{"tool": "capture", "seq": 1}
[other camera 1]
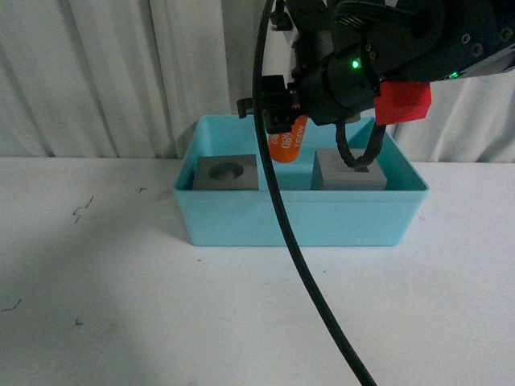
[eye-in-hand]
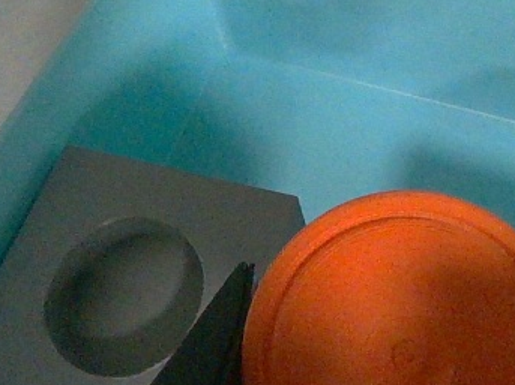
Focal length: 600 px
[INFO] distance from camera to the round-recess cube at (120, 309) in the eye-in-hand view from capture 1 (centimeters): 21
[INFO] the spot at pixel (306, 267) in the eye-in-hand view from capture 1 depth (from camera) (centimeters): 9
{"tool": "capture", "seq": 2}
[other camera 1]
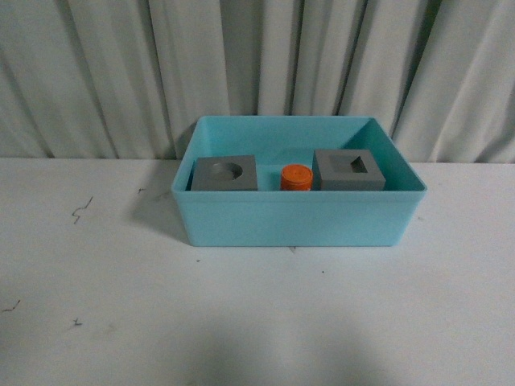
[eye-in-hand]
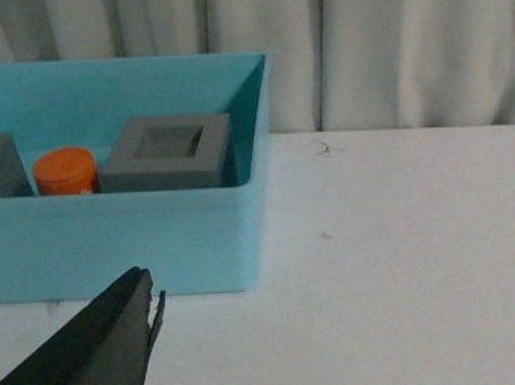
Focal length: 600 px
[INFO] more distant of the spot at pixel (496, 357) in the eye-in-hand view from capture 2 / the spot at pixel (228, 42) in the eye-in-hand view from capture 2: spot at pixel (228, 42) in the eye-in-hand view from capture 2
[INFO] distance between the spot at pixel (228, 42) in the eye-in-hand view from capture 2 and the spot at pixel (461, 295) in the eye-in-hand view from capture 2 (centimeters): 32
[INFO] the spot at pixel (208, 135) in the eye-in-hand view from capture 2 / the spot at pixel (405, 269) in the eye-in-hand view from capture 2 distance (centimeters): 19
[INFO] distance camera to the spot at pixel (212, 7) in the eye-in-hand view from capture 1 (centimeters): 30
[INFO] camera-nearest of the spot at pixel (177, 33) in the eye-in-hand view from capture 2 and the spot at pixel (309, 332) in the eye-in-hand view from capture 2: spot at pixel (309, 332) in the eye-in-hand view from capture 2
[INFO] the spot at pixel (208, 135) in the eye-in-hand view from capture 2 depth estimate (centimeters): 49
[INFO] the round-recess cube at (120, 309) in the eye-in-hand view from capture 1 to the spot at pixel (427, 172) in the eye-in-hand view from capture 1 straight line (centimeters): 16
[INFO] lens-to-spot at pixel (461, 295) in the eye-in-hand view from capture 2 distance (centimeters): 44
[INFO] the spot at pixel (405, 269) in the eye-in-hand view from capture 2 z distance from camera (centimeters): 47
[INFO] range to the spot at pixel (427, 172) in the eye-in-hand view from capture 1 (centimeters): 29
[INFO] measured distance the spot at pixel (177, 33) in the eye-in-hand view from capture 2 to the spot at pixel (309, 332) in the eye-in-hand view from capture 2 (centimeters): 32
